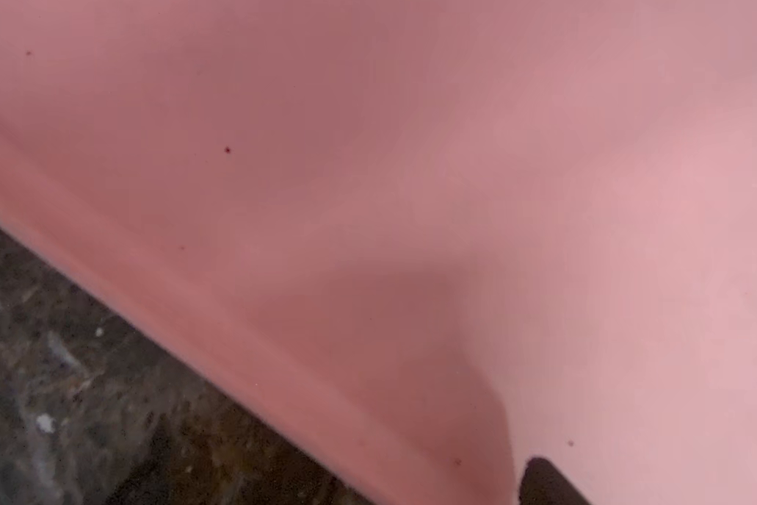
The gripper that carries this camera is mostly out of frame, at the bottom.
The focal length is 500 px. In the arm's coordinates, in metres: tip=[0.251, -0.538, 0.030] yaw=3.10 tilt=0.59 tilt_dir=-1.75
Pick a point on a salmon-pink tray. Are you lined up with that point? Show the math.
Salmon-pink tray: pixel (526, 109)
Spot straight below the gripper: (330, 475)
Offset right in the picture ≈ 0.042 m
Offset up in the picture ≈ 0.071 m
Picture right, in the arm's axes = (cos(yaw), sin(yaw)) = (cos(3.10), sin(3.10)) = (-0.999, 0.042)
Picture up, in the arm's axes = (-sin(yaw), cos(yaw)) = (-0.042, -0.999)
Move = offset right × picture right + offset up × picture up = 0.042 × (-0.999, 0.042) + 0.071 × (-0.042, -0.999) = (-0.045, -0.069) m
New position = tip + move = (0.251, -0.538) + (-0.045, -0.069) = (0.206, -0.607) m
Length of the move = √((-0.045)² + (-0.069)²) = 0.082 m
Lined up (within 0.02 m)? 0.082 ≥ 0.02, so no
